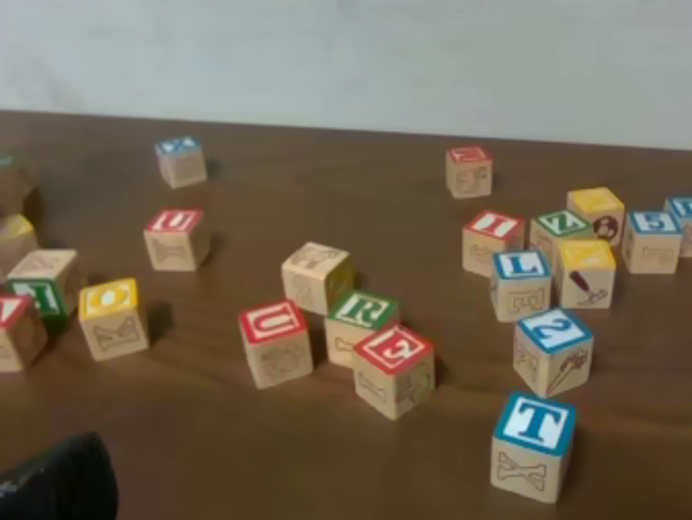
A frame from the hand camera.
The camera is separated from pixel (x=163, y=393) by 36.2 cm.
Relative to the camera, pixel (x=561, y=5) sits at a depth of 52.9 cm.
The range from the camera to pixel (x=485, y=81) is 58.3 cm.
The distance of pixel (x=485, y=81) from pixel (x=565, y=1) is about 9.6 cm.
